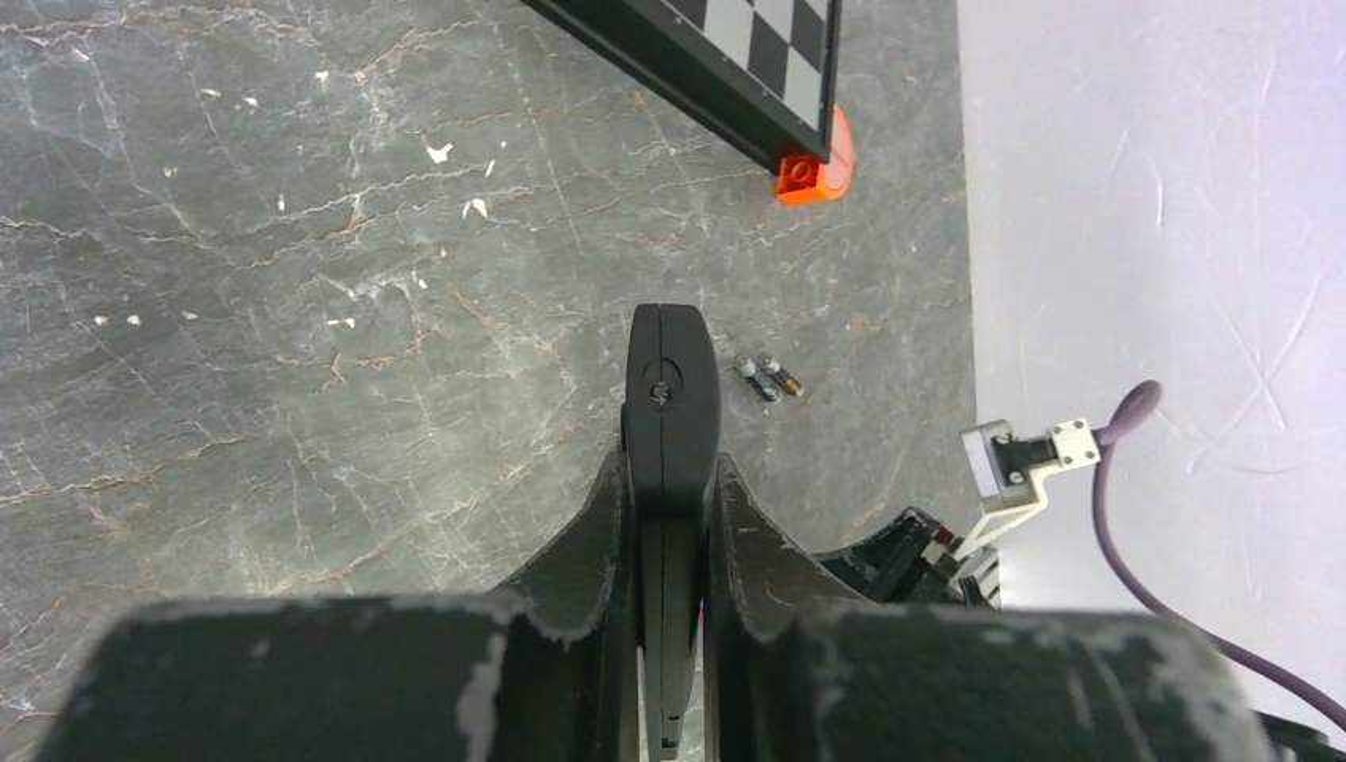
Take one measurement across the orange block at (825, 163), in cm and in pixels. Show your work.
True span ≈ 6.3 cm
Edge pixels: (786, 204), (851, 137)
Span in pixels = √((851 − 786)² + (204 − 137)²) = 93 px
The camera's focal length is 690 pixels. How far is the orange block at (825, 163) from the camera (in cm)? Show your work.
Depth = focal length × true span / span in pixels = 690 × 6.3 / 93 = 46.7 cm
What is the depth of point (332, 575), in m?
0.235
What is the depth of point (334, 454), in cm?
23.5
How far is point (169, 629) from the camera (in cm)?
3.4
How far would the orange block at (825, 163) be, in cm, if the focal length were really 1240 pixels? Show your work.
Depth = focal length × true span / span in pixels = 1240 × 6.3 / 93 = 84.0 cm
